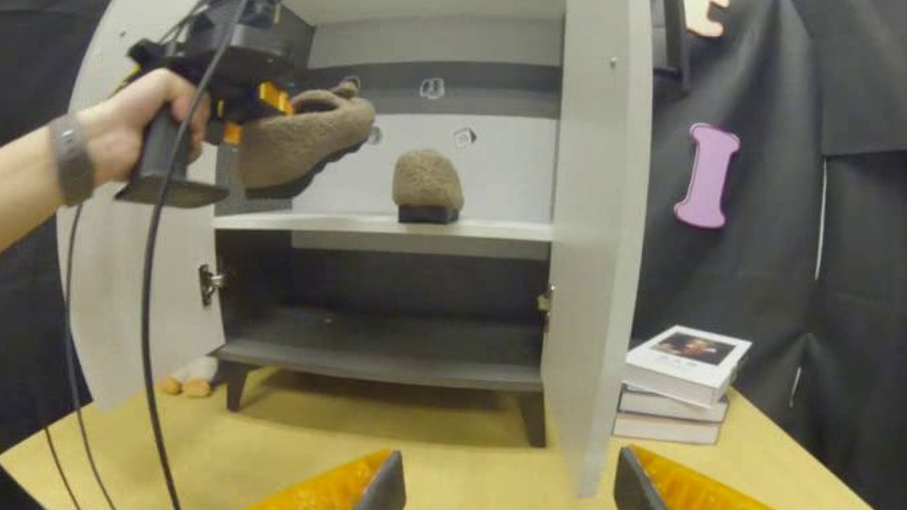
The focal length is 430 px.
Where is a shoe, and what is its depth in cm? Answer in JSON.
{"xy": [428, 195], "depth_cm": 42.3}
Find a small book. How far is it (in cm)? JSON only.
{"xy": [634, 428], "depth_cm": 60.5}
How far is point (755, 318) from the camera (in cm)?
102.7
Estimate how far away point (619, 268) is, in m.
0.257
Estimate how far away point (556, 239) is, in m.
0.474
